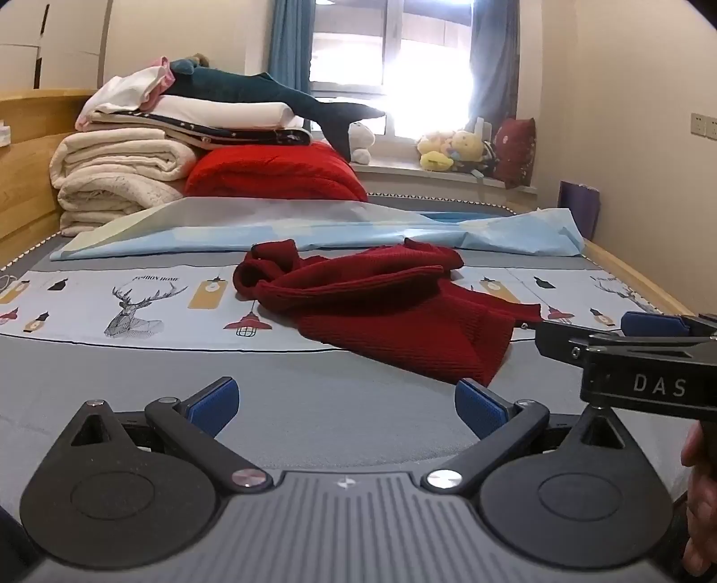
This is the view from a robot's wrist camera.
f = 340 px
Prompt: Tell me the distance from the viewpoint to the spot at 242,322.
Response: 0.544 metres.

Prompt: Straight-line distance, the spot at 242,322 to the spot at 249,508?
Response: 0.520 metres.

Prompt: Give the depth of the spot at 595,192 relative to the camera.
Response: 1.232 metres.

Prompt: In this picture, how far from the camera is the spot at 392,125?
Response: 2.129 metres.

